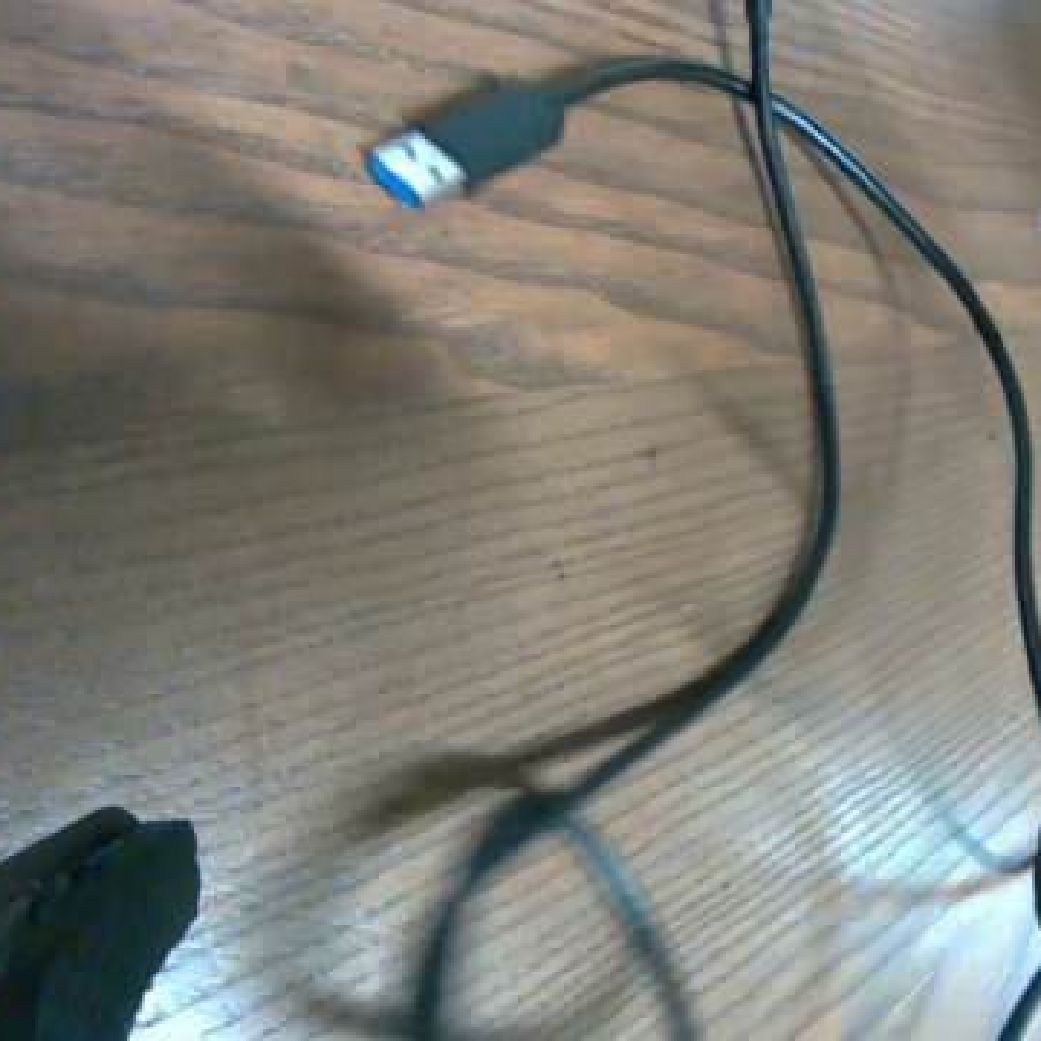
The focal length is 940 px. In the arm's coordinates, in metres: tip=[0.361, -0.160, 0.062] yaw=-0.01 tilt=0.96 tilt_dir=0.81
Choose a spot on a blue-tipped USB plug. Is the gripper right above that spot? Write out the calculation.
Blue-tipped USB plug: pixel (452, 151)
Where the gripper would land: (289, 797)
Gap right in the image ≈ 0.022 m
Gap up in the image ≈ 0.118 m
Image right, in the arm's axes = (cos(yaw), sin(yaw)) = (cos(-0.01), sin(-0.01)) = (1.000, -0.010)
Image up, in the arm's axes = (-sin(yaw), cos(yaw)) = (0.010, 1.000)
Move = gap right * image right + gap up * image up = 0.022 * (1.000, -0.010) + 0.118 * (0.010, 1.000) = (0.023, 0.118) m
New position = tip + move = (0.361, -0.160) + (0.023, 0.118) = (0.384, -0.042) m
Length of the move = sqrt(0.023^2 + 0.118^2) = 0.120 m
Lined up (within 0.02 m)? 0.120 >= 0.02, so no
